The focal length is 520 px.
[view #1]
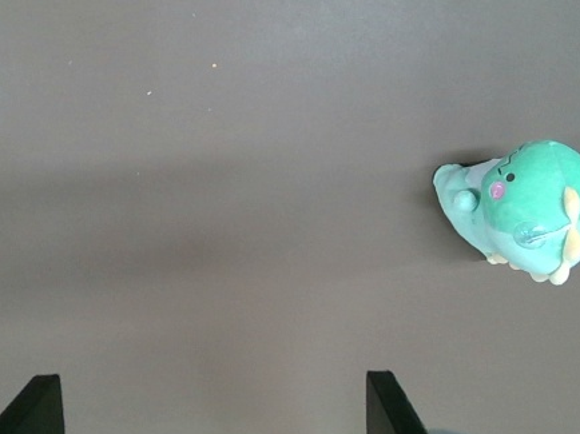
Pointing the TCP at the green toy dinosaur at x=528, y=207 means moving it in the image up.
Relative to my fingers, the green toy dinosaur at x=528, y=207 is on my right.
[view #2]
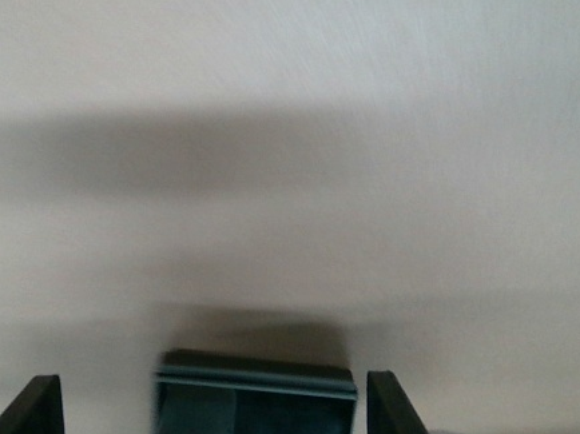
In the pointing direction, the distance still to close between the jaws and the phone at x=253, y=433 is 0.7 cm.
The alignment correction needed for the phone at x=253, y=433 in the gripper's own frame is 1.2 cm to the right and 2.2 cm down.
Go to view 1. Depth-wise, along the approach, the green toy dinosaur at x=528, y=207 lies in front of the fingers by 29.7 cm.
